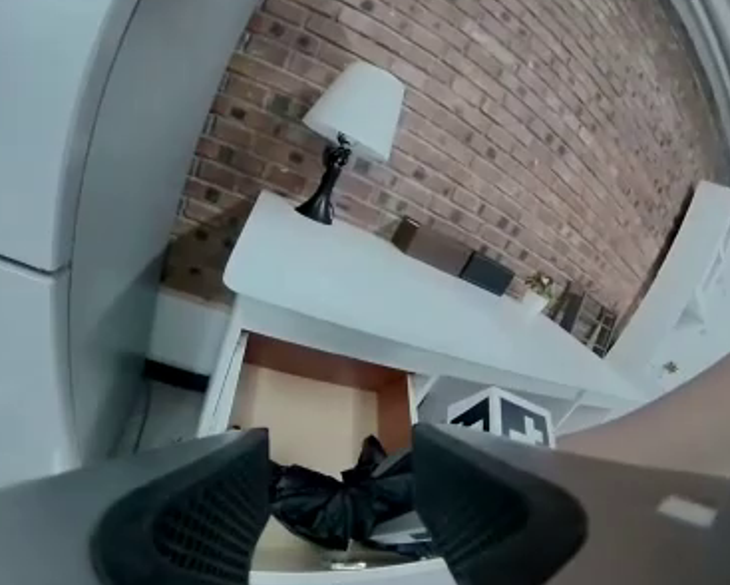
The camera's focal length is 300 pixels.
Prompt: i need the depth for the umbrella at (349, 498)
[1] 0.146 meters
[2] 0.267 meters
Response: 2

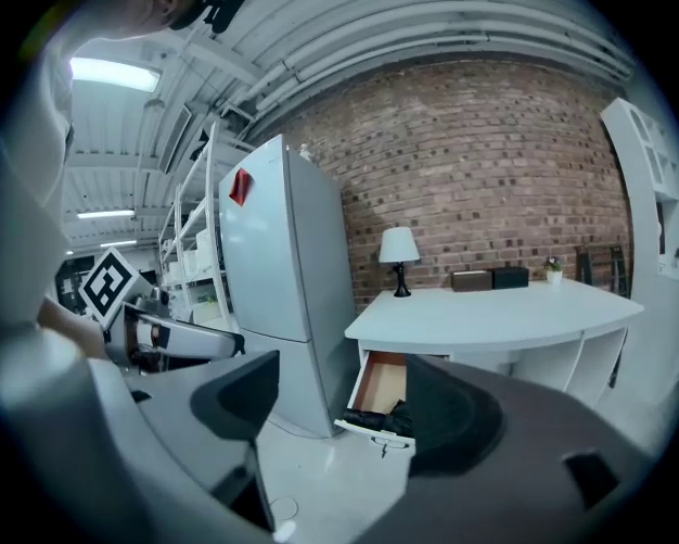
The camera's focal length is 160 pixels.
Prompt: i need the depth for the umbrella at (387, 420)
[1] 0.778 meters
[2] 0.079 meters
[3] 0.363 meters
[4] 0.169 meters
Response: 3

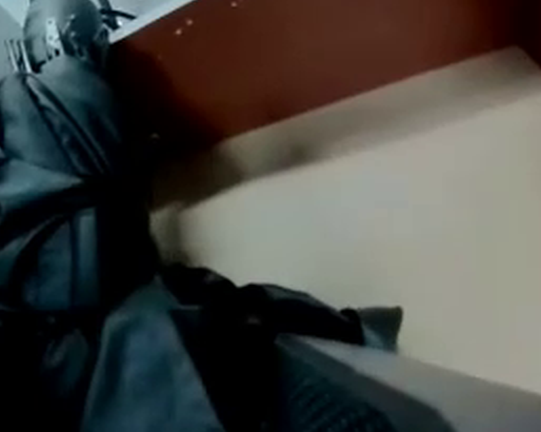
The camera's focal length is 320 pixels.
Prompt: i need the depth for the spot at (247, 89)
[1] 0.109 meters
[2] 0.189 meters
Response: 2

